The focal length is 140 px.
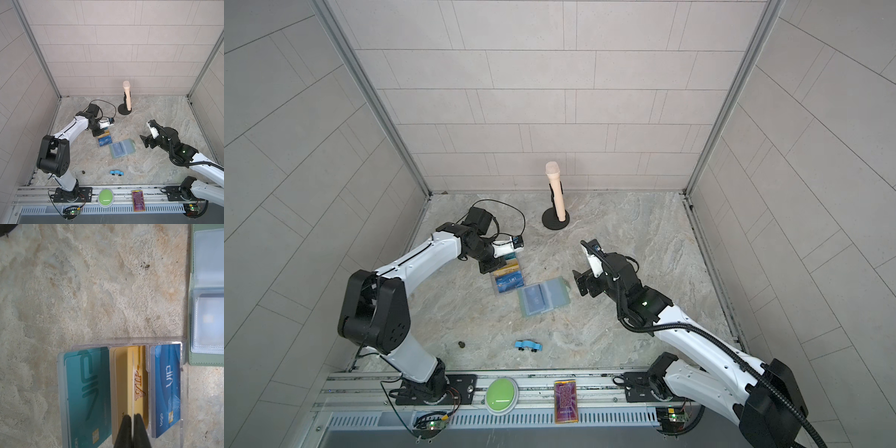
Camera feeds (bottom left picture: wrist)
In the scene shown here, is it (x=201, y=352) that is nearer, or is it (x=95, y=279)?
(x=201, y=352)

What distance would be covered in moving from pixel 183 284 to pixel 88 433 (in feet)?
0.594

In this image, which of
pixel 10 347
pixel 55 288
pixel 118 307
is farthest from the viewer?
pixel 10 347

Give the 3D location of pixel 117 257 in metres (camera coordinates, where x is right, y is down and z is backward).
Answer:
(0.009, -0.092, -0.182)

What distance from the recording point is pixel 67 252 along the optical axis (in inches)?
7.80

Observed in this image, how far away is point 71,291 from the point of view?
7.84 inches

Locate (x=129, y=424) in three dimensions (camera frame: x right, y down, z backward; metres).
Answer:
(0.010, 0.048, -0.079)

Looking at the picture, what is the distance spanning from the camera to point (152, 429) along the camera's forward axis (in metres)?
0.131

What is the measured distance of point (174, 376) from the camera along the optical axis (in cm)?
14.7

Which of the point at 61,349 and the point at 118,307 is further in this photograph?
the point at 61,349

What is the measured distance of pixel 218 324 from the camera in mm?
144

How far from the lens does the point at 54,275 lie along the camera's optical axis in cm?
20.4

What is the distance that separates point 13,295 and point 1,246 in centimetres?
6.3

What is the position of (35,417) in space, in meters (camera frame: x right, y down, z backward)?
(-0.109, 0.110, -0.221)

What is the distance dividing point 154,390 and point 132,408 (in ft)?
0.083

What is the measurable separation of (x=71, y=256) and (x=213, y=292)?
0.179m

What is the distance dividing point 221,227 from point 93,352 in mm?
190

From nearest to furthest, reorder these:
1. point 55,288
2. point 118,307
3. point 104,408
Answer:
1. point 104,408
2. point 118,307
3. point 55,288

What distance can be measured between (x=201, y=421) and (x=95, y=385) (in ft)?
0.471

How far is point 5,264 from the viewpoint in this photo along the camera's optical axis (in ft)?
0.724

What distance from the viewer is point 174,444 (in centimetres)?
17.3

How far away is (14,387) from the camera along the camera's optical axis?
0.745 ft

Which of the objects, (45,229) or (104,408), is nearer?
(104,408)
